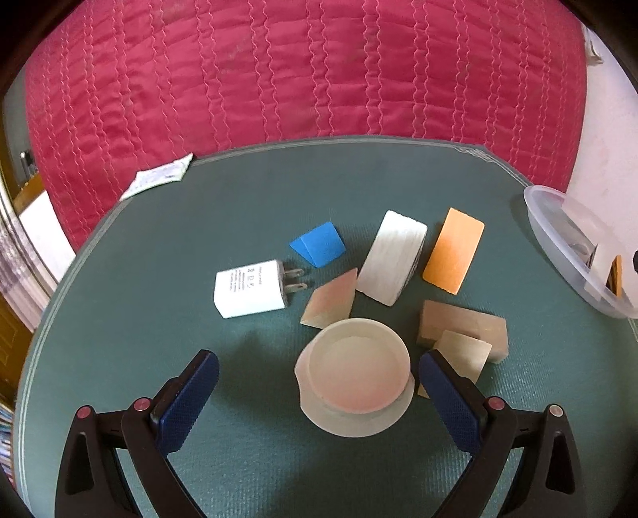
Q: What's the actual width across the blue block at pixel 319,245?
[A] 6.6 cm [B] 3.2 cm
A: B
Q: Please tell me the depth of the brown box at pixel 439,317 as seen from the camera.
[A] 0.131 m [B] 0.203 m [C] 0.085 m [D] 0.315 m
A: A
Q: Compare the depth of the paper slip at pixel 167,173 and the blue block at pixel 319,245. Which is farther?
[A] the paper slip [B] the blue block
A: A
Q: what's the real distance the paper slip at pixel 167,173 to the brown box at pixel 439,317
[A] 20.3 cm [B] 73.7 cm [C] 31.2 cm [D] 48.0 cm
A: D
